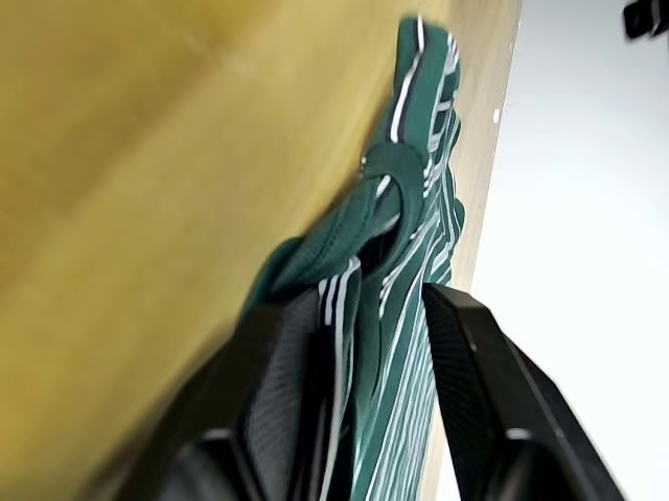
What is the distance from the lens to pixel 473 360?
0.207 ft

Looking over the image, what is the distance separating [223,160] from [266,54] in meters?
0.031

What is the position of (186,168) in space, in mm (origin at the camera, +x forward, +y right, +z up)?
(69, -34, 22)

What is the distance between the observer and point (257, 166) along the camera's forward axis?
0.276ft

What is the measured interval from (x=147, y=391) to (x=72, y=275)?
0.030 meters

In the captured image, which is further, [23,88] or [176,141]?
[176,141]

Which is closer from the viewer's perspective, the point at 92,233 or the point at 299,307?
the point at 92,233

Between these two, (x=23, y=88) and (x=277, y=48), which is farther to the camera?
(x=277, y=48)

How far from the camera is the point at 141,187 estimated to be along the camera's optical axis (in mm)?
62

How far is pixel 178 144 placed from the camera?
0.067 meters

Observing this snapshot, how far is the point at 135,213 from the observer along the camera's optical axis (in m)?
0.062

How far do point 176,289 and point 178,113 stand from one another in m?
0.037

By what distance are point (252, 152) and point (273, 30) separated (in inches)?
1.26

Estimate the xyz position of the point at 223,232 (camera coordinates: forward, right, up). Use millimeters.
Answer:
(78, -30, 9)

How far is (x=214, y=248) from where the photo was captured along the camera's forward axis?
7.7 centimetres

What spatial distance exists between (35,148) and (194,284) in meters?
0.037

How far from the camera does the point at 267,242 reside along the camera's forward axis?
8.7 cm

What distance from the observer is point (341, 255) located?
9.6cm

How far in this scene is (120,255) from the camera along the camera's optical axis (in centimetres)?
6.1

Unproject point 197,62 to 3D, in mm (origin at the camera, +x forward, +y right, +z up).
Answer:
(68, -31, 44)
